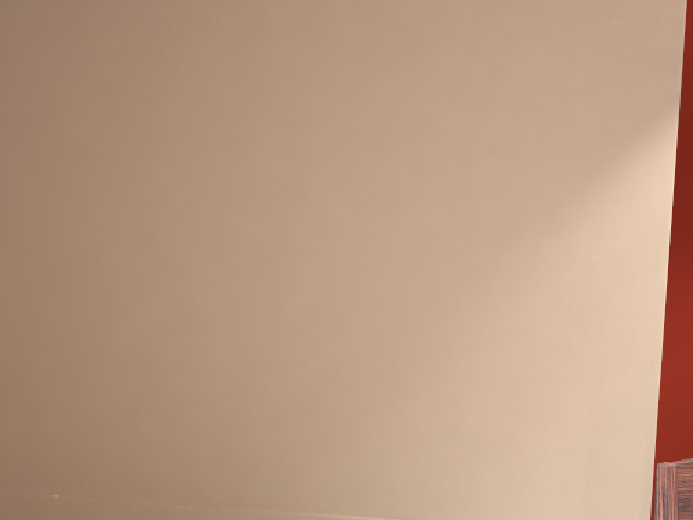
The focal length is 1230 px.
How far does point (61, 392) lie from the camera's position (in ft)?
18.5

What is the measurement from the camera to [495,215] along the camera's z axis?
5.43 m

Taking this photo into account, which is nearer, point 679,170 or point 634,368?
point 634,368

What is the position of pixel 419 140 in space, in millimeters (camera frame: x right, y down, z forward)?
(324, -529, 5445)

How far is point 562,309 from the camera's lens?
5.43 metres

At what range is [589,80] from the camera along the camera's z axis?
17.6 ft

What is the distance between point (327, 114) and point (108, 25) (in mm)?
1069

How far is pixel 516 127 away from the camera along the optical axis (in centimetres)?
541

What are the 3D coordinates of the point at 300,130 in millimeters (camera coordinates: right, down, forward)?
(-204, -577, 5486)

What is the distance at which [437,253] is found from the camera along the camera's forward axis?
546 cm

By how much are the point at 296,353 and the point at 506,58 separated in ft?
5.27

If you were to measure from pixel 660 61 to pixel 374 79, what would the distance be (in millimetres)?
1243

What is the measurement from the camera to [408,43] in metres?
5.43

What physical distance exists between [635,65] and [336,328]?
174 cm

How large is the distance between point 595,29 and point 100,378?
2.71 m

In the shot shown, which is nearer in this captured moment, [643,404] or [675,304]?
[643,404]

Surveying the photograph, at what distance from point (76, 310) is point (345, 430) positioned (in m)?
1.35

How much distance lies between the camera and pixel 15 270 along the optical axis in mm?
5626

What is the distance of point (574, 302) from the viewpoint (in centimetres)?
542

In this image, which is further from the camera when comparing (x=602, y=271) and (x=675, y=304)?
(x=675, y=304)

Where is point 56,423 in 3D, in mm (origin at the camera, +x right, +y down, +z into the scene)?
(-1343, 758, 5645)
